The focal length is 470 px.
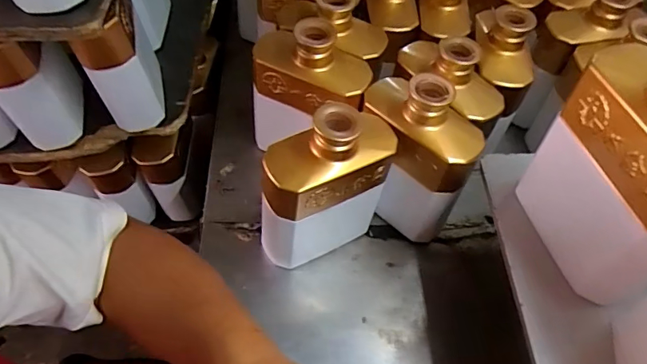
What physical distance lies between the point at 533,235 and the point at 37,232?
35.0cm

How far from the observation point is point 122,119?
504mm

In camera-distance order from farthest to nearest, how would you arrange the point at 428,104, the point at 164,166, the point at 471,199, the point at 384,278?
the point at 164,166 → the point at 471,199 → the point at 384,278 → the point at 428,104

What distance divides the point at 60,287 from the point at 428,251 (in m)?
0.33

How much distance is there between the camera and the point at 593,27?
18.67 inches

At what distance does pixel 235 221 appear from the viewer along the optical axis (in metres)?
0.49

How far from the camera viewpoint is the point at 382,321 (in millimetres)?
433

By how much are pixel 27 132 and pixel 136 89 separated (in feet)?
0.41

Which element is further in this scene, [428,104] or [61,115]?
[61,115]

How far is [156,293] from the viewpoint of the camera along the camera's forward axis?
0.968ft

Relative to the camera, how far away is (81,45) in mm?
432

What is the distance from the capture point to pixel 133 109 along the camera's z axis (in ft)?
1.64

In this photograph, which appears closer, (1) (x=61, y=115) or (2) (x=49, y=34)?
(2) (x=49, y=34)

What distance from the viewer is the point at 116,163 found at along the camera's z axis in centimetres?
57.3

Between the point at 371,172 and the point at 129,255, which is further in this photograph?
the point at 371,172

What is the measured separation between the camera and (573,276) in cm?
32.9

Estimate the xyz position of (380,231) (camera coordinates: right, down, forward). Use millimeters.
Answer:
(60, 52, 493)

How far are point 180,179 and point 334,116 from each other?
0.31 m

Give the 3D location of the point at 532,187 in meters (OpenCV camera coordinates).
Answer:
(0.156, 0.004, 0.350)

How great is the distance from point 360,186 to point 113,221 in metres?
0.19

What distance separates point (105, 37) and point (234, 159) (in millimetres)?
181

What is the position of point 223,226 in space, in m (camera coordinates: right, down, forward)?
(-0.103, 0.046, 0.483)

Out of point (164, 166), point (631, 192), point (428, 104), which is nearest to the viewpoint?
point (631, 192)
